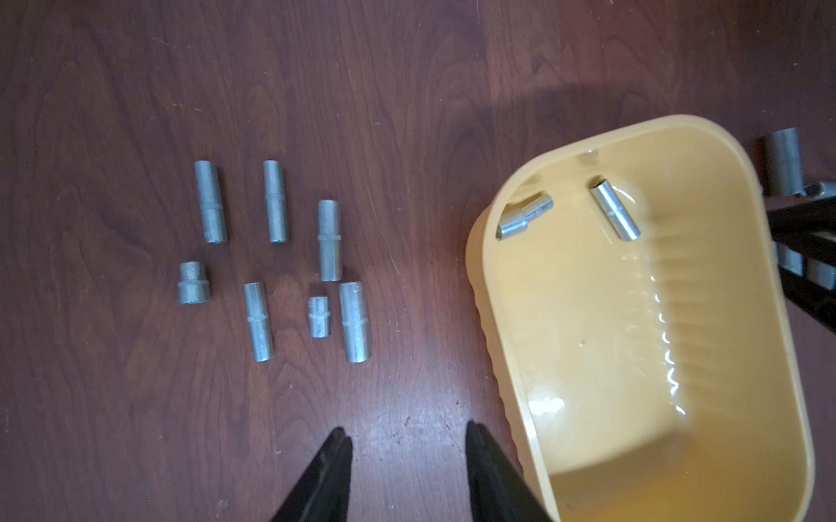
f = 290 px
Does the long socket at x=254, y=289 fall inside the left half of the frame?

Yes.

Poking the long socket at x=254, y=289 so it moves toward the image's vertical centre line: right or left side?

Left.

